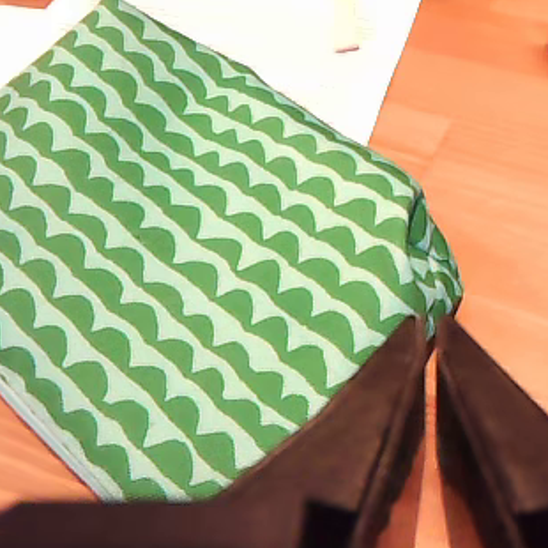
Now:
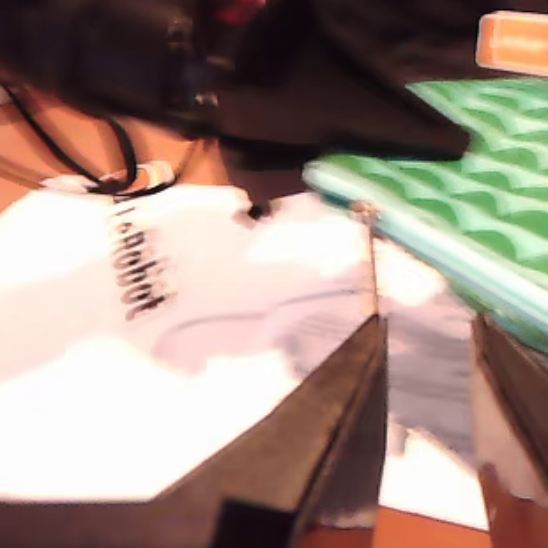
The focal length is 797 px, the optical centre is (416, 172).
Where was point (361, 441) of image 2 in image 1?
on the gripper
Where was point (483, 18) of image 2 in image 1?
out of view
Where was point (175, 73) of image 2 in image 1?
out of view
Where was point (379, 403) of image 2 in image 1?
on the gripper
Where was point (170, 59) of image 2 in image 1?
out of view
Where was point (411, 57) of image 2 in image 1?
out of view
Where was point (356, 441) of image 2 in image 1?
on the gripper
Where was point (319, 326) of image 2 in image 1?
out of view
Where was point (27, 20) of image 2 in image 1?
out of view
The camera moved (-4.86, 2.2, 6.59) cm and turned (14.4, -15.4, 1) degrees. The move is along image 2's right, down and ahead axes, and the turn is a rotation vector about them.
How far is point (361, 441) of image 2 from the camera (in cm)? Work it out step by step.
Match in image 1: it moves with the camera, so can't triangulate
Depth: about 10.2 cm
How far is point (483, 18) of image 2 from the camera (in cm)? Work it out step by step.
Match in image 1: out of view, so can't triangulate
Depth: about 53.3 cm
